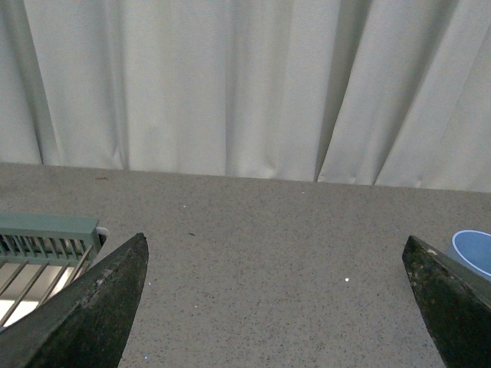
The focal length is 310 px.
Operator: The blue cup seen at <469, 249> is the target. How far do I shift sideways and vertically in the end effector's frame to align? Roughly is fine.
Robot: Right 278 mm and down 191 mm.
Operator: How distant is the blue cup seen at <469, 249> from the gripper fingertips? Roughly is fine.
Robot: About 402 mm.
